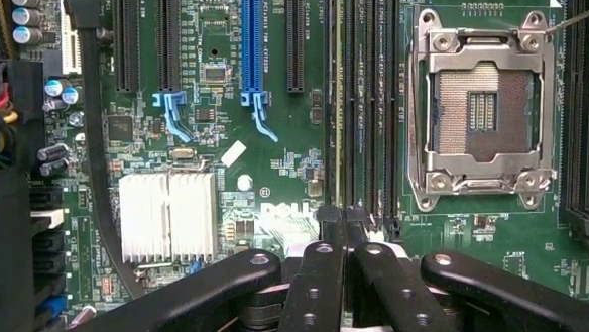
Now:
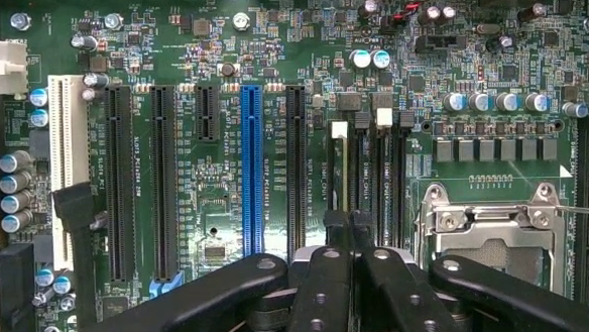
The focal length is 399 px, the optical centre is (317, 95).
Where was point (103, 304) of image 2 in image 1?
[108, 122]
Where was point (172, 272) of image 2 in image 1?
[175, 88]
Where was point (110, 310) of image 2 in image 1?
[116, 127]
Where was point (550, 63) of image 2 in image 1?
out of view
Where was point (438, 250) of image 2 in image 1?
[431, 71]
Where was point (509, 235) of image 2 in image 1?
[501, 57]
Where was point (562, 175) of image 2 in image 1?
[552, 5]
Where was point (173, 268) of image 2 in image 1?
[176, 86]
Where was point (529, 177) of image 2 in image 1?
[520, 6]
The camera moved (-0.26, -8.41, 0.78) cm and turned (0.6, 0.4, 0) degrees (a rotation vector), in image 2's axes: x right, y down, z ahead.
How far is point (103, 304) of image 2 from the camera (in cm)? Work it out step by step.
In image 1: (108, 122)
Lens distortion: small
Corrected for the turn = (108, 122) rotated by (-0.6, -0.4, 0) degrees = (104, 126)
Shift in y = 126 − 304 = -178 px
Pixels from centre = 126 − 95 = 31 px
Depth = (focal length × move down − pixels from centre × move ahead) ÷ shift = (399 × (-8.41) − 31 × 0.78) ÷ (-178) = (-3355.59 − 24.18) ÷ (-178) = -3379.77 ÷ (-178) = 19.0 cm
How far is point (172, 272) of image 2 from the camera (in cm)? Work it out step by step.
In image 1: (175, 88)
Lens distortion: small
Corrected for the turn = (175, 88) rotated by (-0.6, -0.4, 0) degrees = (172, 92)
Shift in y = 92 − 272 = -180 px
Pixels from centre = 92 − 95 = -3 px
Depth = (focal length × move down − pixels from centre × move ahead) ÷ shift = (399 × (-8.41) − (-3) × 0.78) ÷ (-180) = (-3355.59 − (-2.34)) ÷ (-180) = -3353.25 ÷ (-180) = 18.6 cm
